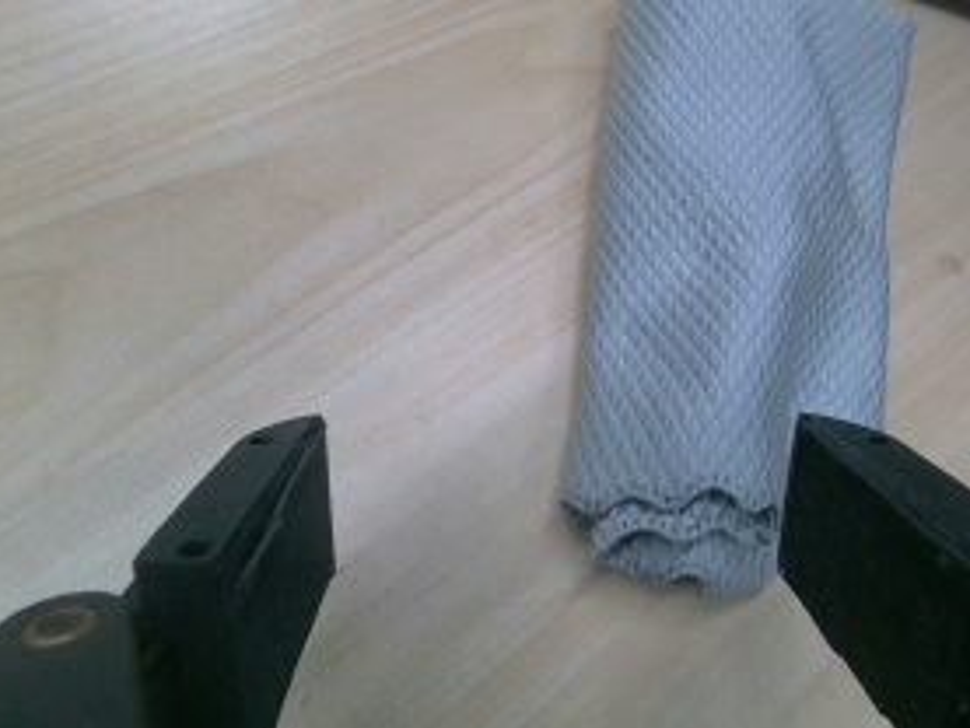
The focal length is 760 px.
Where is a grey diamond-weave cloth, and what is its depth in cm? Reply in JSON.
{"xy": [737, 327], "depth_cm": 14.8}
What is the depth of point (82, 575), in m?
0.129
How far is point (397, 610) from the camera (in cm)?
13.6
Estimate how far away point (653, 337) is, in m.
0.149
